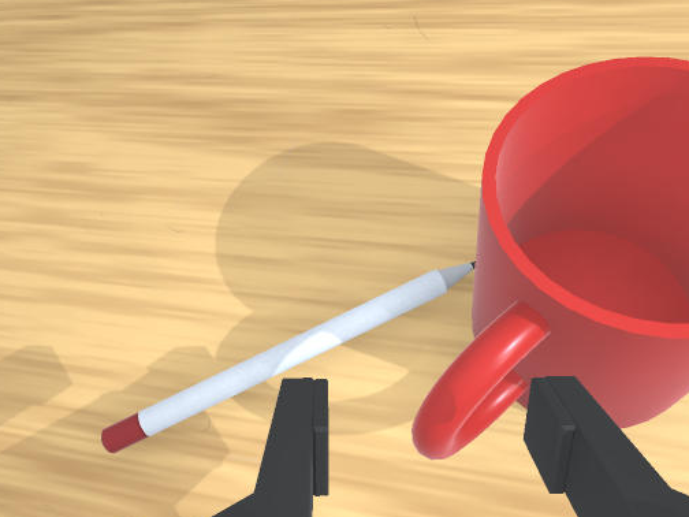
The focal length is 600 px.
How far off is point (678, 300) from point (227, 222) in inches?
6.36

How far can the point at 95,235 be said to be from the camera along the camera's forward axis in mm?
247

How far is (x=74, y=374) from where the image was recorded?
0.219 metres

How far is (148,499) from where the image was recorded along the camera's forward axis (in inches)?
7.62

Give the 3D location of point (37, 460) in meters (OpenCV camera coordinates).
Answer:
(-0.106, 0.070, 0.206)

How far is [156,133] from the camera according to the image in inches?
10.54

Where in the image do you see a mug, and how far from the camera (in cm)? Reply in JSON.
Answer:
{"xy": [632, 237], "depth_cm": 20.2}

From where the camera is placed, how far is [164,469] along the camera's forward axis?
0.647ft

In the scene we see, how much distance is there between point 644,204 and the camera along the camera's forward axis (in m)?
0.186

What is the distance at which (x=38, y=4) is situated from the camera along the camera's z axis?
32.6cm

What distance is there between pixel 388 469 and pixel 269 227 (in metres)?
0.101

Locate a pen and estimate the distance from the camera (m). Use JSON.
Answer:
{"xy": [280, 357], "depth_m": 0.200}

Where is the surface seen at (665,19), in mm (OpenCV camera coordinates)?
(132, -98, 251)

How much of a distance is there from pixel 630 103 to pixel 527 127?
28 millimetres

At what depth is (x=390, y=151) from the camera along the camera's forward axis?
0.796ft
